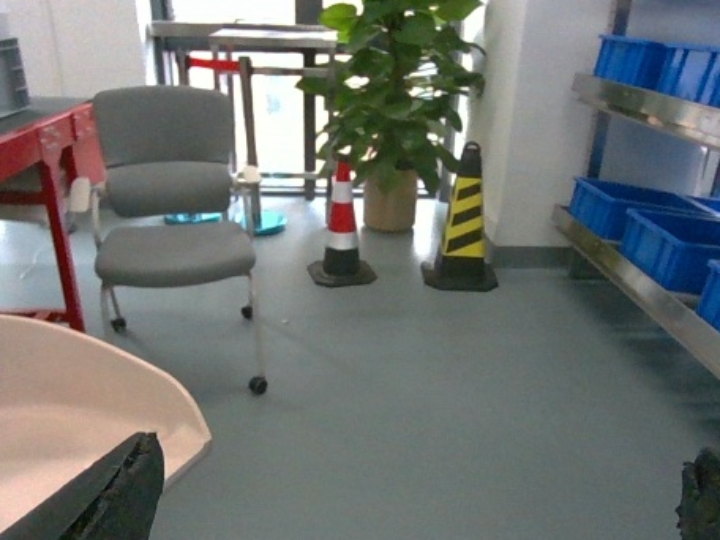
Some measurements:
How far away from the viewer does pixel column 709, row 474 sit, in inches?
3.5 in
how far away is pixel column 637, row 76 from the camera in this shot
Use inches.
89.3 in
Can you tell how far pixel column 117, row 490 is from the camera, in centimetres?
8.0 cm
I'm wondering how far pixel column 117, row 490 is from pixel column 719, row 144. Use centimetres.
200.0 cm
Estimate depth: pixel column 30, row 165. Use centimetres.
189.7 cm
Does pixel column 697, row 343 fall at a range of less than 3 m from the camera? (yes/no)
Yes
